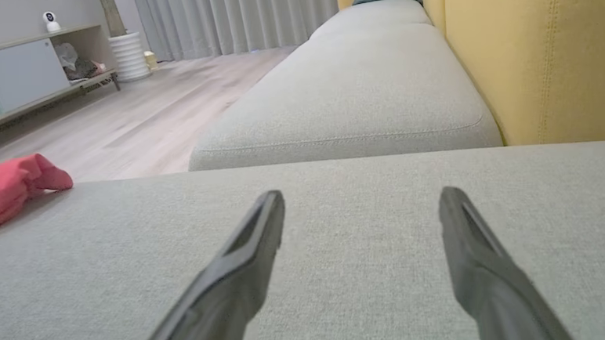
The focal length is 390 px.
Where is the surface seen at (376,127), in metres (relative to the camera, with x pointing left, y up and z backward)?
(-0.123, 0.070, -0.628)

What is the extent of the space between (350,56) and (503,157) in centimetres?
69.9

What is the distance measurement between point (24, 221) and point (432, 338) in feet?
1.600

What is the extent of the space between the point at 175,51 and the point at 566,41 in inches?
164.60

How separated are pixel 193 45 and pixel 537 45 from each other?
4009mm

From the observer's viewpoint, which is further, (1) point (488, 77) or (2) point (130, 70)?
(2) point (130, 70)

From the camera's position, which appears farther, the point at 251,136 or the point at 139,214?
the point at 251,136

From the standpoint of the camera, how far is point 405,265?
26.6 cm

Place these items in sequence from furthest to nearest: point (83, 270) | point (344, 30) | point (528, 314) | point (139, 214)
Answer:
point (344, 30) > point (139, 214) > point (83, 270) > point (528, 314)

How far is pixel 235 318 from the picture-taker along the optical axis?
0.257ft

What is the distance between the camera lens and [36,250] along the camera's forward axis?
1.352 ft

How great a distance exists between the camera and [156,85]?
3194mm

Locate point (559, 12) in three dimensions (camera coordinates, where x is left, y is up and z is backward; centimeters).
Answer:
(-32.4, 20.0, -44.6)

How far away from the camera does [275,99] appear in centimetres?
80.1

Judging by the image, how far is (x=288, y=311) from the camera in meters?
0.256

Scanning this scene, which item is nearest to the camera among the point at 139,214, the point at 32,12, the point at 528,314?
the point at 528,314

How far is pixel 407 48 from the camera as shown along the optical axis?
1.036 m

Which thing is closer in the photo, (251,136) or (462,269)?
(462,269)

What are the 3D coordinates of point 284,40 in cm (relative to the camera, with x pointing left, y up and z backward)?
(16.4, 126.7, -383.5)

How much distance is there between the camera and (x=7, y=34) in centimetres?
271.5

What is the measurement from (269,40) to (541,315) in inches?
158.97

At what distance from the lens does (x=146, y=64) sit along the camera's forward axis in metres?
3.563

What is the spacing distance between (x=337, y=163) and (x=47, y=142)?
88.78 inches
